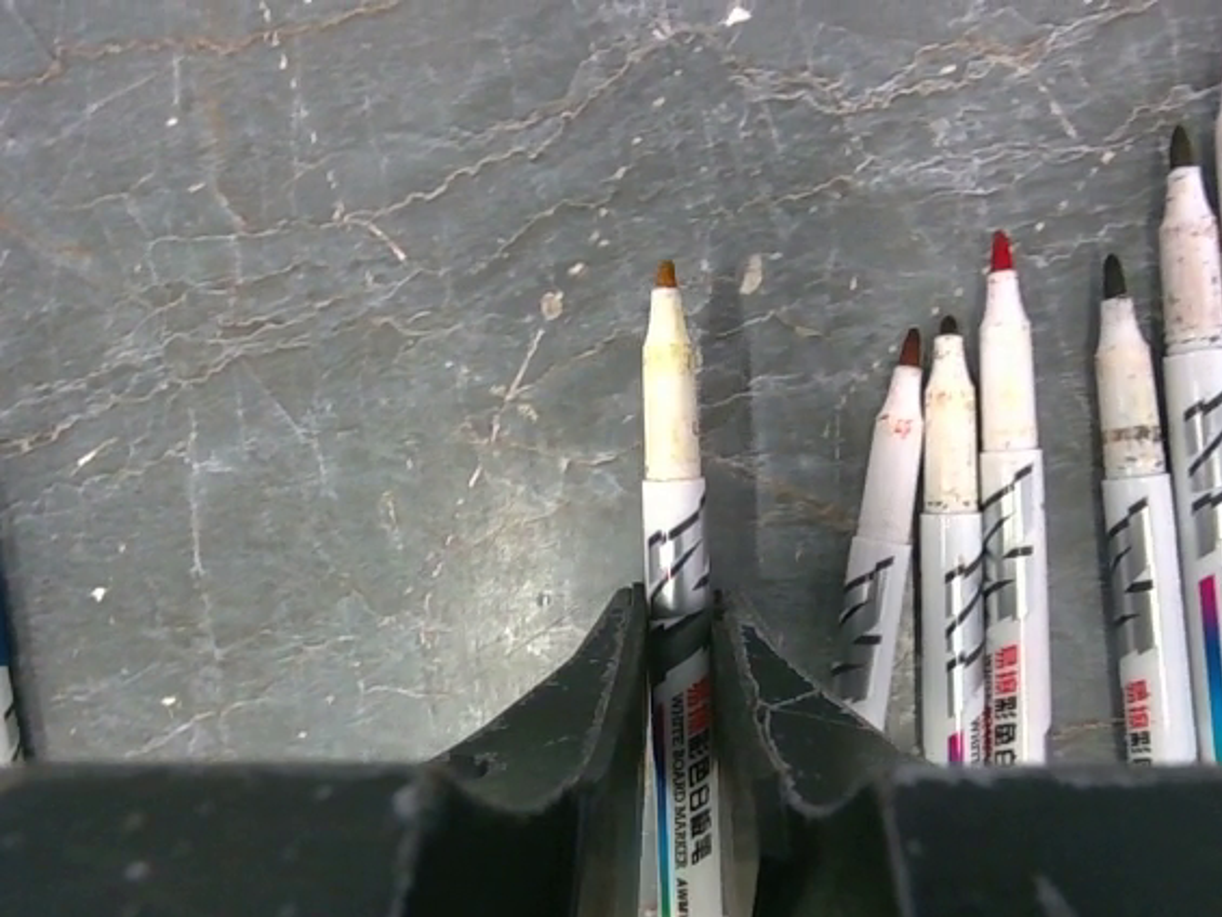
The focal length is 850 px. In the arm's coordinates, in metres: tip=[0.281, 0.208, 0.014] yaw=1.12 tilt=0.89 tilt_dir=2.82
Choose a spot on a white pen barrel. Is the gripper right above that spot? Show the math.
White pen barrel: pixel (948, 539)
Going straight down, the gripper lands at: (681, 617)
Error right in the image: about 0.045 m
Error up in the image: about 0.015 m
Image right, in the arm's axes = (cos(yaw), sin(yaw)) = (cos(1.12), sin(1.12)) = (0.436, 0.900)
Image up, in the arm's axes = (-sin(yaw), cos(yaw)) = (-0.900, 0.436)
Move = error right * image right + error up * image up = 0.045 * (0.436, 0.900) + 0.015 * (-0.900, 0.436) = (0.006, 0.047) m
Target = tip + move = (0.281, 0.208) + (0.006, 0.047) = (0.287, 0.255) m
Distance to move = sqrt(0.006^2 + 0.047^2) = 0.047 m
Lined up (within 0.02 m)? 0.047 >= 0.02, so no
